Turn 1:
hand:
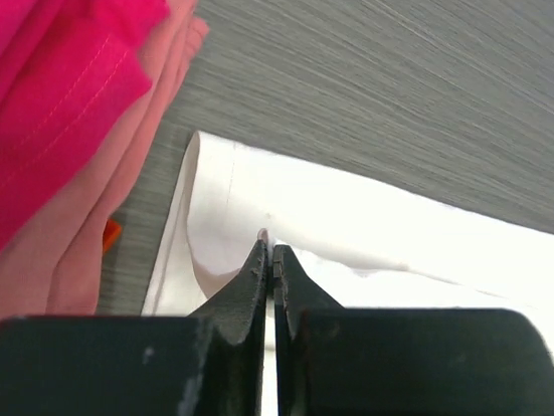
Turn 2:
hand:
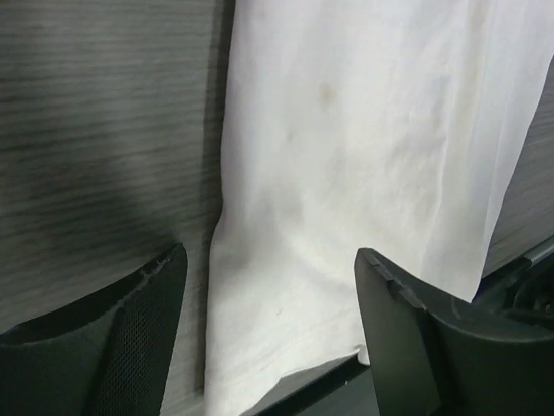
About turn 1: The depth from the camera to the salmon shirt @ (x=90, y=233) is 15.5 cm.
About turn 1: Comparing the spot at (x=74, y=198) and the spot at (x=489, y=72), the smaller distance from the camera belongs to the spot at (x=74, y=198).
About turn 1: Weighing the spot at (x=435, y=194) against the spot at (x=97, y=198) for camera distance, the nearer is the spot at (x=97, y=198).
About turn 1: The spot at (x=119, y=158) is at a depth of 15.4 cm.
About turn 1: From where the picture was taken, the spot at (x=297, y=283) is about 10.3 cm away.
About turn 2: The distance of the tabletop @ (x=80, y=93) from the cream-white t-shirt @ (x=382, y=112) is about 13.3 cm.
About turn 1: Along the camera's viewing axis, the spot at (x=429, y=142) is 28.0 cm out.
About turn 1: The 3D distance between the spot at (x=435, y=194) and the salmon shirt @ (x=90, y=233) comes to 22.3 cm.
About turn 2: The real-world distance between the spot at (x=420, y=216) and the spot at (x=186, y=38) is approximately 17.4 cm.
